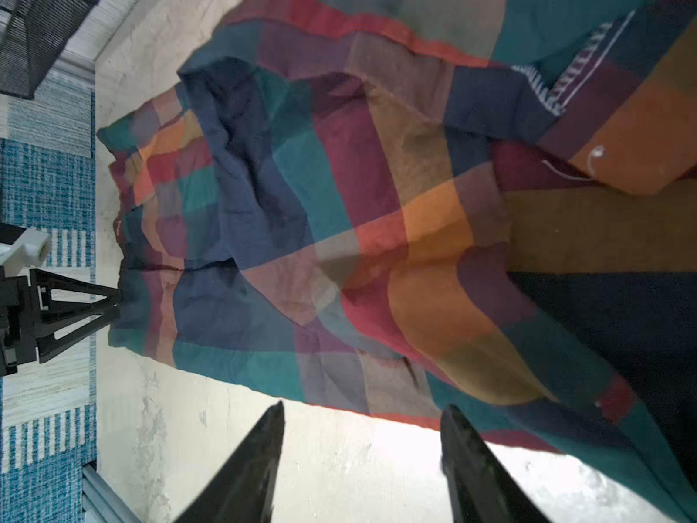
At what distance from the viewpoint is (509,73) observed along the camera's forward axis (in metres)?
0.12

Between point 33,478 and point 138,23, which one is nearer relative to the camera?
point 138,23

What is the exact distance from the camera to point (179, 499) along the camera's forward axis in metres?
0.36

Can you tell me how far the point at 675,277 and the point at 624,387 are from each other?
42 millimetres

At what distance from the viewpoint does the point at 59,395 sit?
583 millimetres

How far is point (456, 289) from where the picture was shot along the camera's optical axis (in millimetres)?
127

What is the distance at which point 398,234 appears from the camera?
0.16 meters

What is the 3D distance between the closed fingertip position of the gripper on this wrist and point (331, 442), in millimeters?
145

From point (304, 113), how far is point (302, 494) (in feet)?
0.87

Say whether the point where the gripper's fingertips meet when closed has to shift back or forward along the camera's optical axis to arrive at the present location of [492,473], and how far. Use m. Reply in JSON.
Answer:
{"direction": "back", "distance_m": 0.030}

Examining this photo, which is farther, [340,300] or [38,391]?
[38,391]

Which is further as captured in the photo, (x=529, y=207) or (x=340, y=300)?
(x=340, y=300)

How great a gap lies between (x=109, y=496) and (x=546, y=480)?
2.210ft

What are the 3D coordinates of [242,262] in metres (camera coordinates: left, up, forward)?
(0.074, 0.000, 0.211)

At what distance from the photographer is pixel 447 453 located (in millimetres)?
87

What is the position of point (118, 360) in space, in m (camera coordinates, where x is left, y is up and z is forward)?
(0.364, -0.147, 0.486)

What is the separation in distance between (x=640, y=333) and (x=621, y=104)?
8.2 centimetres

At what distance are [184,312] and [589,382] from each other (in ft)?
1.10

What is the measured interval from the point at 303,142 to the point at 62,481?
0.79 metres

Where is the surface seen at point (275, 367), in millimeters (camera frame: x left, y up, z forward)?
(53, -73, 221)

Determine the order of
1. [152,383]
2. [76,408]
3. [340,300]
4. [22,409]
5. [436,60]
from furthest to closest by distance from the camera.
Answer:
[76,408] > [22,409] > [152,383] > [340,300] > [436,60]

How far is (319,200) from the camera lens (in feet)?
0.59

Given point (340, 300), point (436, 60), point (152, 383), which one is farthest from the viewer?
point (152, 383)

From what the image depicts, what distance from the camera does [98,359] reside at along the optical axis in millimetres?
547

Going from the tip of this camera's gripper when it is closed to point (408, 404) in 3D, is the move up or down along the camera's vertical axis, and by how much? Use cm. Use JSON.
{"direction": "down", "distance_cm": 2.5}

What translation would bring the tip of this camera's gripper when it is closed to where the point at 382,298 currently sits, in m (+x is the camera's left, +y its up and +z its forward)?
(-0.014, 0.032, 0.051)

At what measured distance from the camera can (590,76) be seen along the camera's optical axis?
10.8 cm
